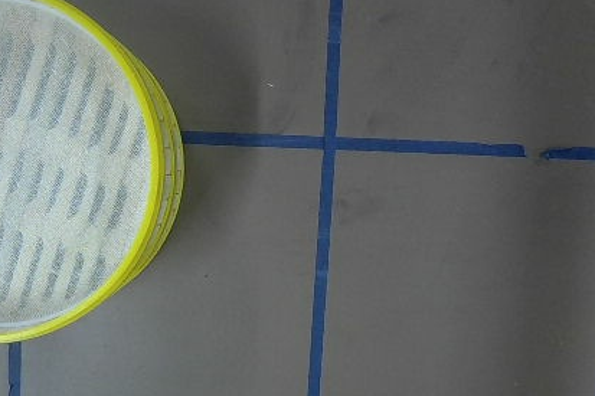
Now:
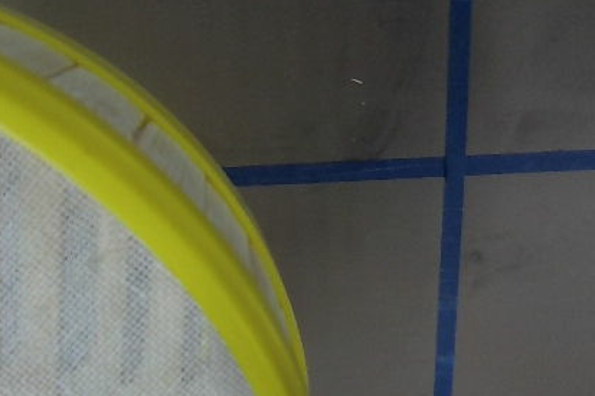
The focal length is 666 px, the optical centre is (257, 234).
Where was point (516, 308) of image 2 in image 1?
[368, 241]
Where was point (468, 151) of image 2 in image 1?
[338, 134]
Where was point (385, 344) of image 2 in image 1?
[282, 259]
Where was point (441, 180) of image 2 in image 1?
[321, 151]
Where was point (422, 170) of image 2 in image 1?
[309, 144]
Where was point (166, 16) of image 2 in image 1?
[159, 38]
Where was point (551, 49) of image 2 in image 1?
[388, 76]
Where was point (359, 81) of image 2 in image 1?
[272, 86]
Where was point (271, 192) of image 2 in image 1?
[214, 150]
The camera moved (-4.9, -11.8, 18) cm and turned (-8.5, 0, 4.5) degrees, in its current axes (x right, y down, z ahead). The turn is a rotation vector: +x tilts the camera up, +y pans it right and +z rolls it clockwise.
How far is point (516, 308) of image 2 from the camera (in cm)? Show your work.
Match in image 1: (368, 241)
Lens distortion: small
Corrected for the turn = (368, 241) rotated by (8.5, 0, -4.5) degrees = (365, 133)
Disparity in y = 133 - 308 = -175 px
Pixels from centre = 133 - 234 = -101 px
Depth = (focal length · move down - pixels from centre · move ahead) / disparity = (666 · (-11.8) - (-101) · 18) / (-175) = (-7858.8 - (-1818)) / (-175) = -6040.8 / (-175) = 34.5 cm
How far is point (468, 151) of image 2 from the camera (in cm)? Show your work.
Match in image 1: (338, 134)
Lens distortion: small
Corrected for the turn = (338, 134) rotated by (8.5, 0, -4.5) degrees = (328, 24)
Disparity in x = 328 - 468 = -140 px
Pixels from centre = 328 - 257 = 71 px
Depth = (focal length · move right - pixels from centre · move ahead) / disparity = (666 · (-4.9) - 71 · 18) / (-140) = (-3263.4 - 1278) / (-140) = -4541.4 / (-140) = 32.4 cm
